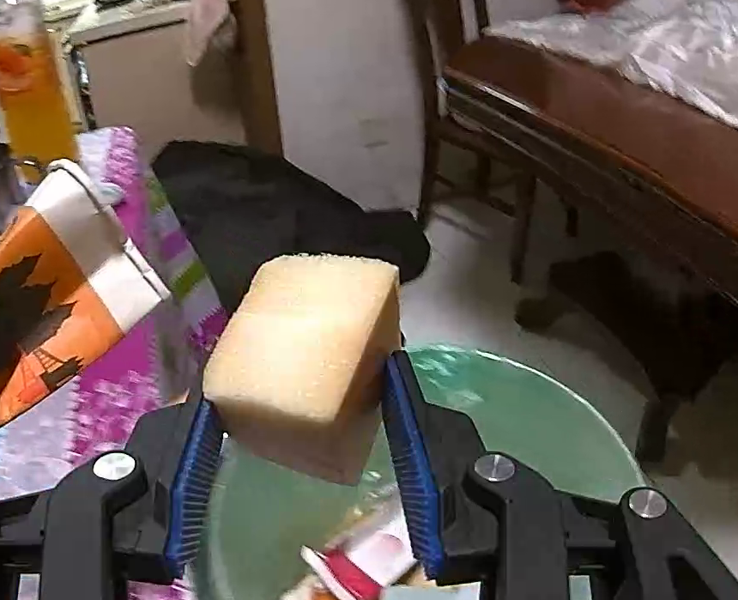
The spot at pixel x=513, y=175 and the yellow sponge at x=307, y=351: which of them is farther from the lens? spot at pixel x=513, y=175
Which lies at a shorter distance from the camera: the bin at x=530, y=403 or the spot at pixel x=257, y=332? spot at pixel x=257, y=332
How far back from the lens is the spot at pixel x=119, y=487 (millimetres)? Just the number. 72
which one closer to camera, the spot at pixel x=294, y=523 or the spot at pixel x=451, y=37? spot at pixel x=294, y=523
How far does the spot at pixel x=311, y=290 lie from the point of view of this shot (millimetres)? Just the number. 108
